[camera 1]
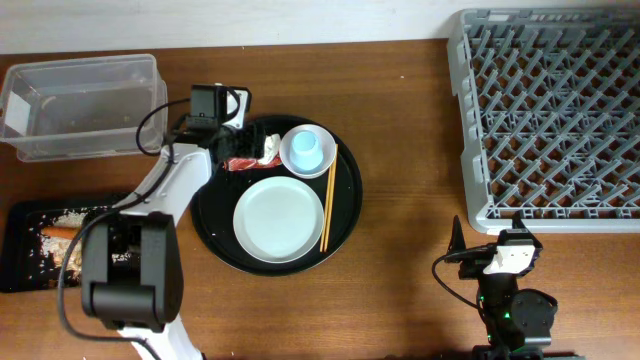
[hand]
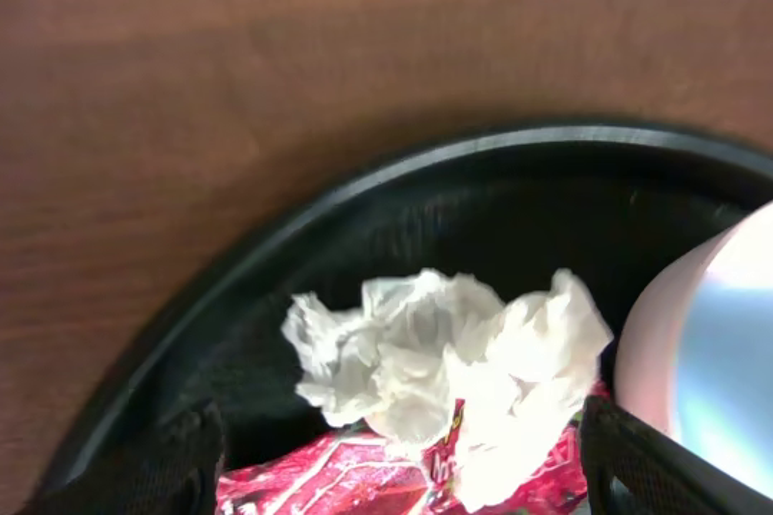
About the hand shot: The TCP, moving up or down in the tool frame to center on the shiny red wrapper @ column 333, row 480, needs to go 5.2 cm down.
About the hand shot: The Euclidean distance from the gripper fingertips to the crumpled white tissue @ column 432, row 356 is 4.9 cm.
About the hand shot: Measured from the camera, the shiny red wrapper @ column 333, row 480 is 14.2 cm away.
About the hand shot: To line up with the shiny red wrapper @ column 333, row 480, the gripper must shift left.
